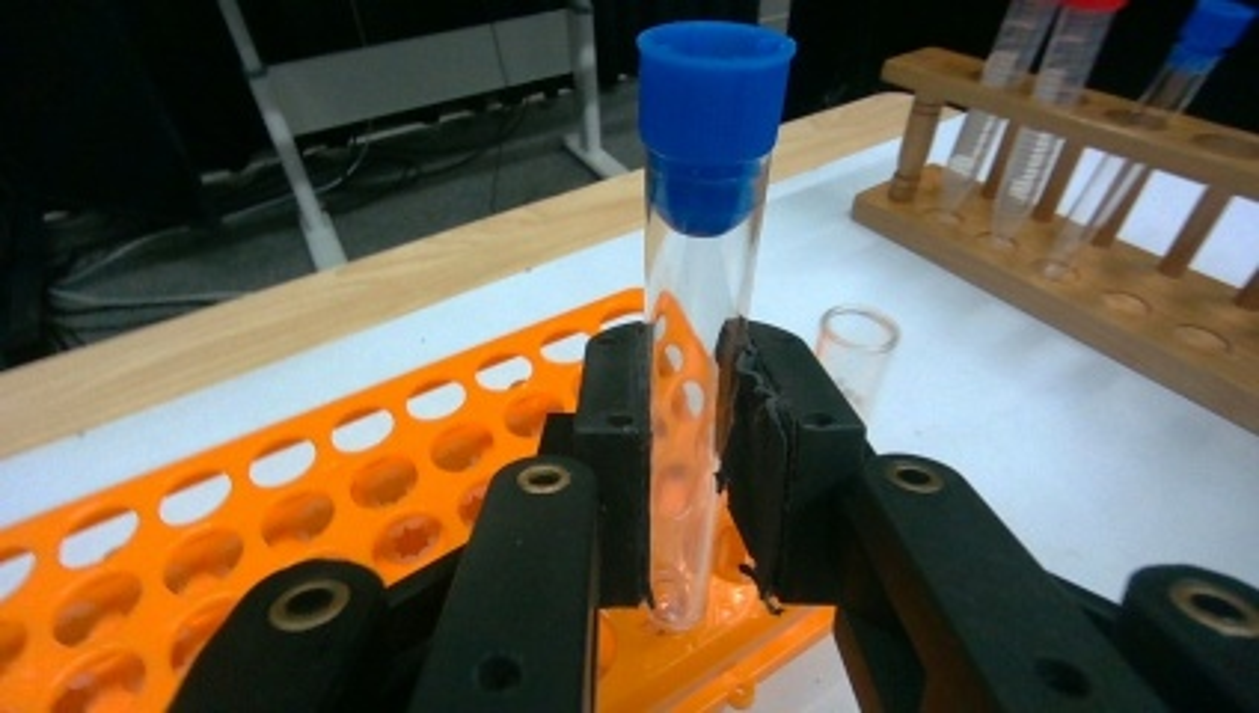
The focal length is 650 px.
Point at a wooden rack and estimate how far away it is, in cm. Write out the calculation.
Pixel: (1147, 310)
Opposite edges: (1051, 323), (1112, 97)
Apparent size = sqrt((1112 - 1051)**2 + (323 - 97)**2) = 234 px
Actual size ~ 9.4 cm
Depth = focal length * actual size / apparent size = 650 * 9.4 / 234 = 26.1 cm
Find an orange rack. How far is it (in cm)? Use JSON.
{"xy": [351, 482], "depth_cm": 17.3}
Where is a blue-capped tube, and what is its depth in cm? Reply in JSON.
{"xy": [711, 63], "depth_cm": 5.3}
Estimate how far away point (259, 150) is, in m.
1.83
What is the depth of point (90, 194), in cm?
144.6
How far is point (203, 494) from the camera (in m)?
0.23
